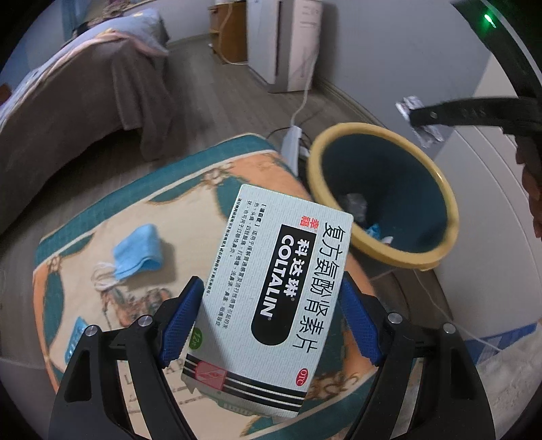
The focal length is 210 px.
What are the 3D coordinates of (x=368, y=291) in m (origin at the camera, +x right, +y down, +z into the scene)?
(0.109, 0.076, 0.208)

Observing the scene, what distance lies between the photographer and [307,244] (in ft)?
0.360

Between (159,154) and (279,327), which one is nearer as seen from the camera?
(279,327)

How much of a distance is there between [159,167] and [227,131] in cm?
27.7

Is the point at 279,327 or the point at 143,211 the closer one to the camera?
the point at 279,327

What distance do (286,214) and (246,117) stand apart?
769 millimetres

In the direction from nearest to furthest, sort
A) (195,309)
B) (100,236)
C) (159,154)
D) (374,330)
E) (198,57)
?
(374,330)
(195,309)
(100,236)
(159,154)
(198,57)

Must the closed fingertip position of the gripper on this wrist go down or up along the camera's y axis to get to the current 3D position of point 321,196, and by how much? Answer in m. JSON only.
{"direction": "up", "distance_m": 0.065}

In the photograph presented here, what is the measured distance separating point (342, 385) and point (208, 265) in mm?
196

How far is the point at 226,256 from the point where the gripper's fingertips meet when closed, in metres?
0.037

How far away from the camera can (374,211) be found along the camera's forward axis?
0.451 m

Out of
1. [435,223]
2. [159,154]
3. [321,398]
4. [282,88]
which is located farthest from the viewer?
[282,88]

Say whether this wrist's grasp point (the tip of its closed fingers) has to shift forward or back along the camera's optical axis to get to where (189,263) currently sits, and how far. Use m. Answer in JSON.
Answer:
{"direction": "forward", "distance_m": 0.095}

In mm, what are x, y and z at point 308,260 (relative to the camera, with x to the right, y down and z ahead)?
(19, 19, 107)

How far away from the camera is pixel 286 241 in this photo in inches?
4.33

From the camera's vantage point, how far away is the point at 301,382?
0.083 m

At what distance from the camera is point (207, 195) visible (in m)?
0.266

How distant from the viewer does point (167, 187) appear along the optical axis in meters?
0.266

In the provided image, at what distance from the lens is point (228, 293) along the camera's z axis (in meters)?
0.100

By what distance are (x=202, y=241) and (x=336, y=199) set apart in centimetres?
30.4

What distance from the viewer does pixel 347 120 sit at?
0.778 metres

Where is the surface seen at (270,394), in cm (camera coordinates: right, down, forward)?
(0.0, 8.8, 8.1)

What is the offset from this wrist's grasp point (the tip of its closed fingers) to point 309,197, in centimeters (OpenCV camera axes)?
(5.0, -7.0, 14.1)

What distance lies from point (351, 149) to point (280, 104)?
63.0 centimetres

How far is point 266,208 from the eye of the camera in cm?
11.6

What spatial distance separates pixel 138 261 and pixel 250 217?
0.159 m
